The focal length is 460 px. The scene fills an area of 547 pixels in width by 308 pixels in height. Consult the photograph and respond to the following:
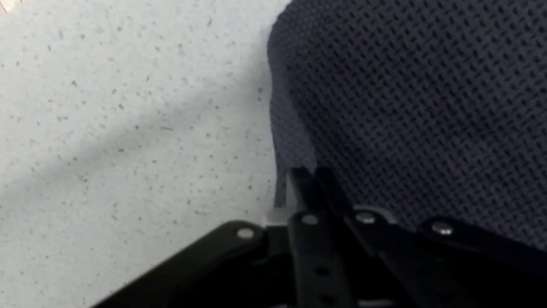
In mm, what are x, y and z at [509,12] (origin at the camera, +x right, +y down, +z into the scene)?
(90, -55, 188)

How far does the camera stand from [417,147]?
0.213m

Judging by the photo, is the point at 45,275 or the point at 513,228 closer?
the point at 513,228

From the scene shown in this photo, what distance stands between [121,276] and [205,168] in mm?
96

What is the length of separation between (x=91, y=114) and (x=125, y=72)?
0.033 metres

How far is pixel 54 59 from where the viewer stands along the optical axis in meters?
0.233

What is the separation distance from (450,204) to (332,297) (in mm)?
147

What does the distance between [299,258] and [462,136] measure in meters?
0.133

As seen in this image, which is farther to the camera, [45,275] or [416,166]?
[45,275]

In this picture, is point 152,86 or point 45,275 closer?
point 152,86

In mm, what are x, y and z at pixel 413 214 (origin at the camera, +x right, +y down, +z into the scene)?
(65, 28, 224)

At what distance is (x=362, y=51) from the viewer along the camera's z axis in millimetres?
201

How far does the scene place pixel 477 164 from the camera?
0.211m

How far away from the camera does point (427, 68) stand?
200 millimetres

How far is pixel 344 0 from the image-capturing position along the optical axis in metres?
0.195

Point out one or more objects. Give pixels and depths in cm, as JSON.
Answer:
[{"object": "dark cloth", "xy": [464, 85], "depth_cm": 19.9}]

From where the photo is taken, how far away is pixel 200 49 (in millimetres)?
220

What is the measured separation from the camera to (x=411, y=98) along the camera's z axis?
206mm
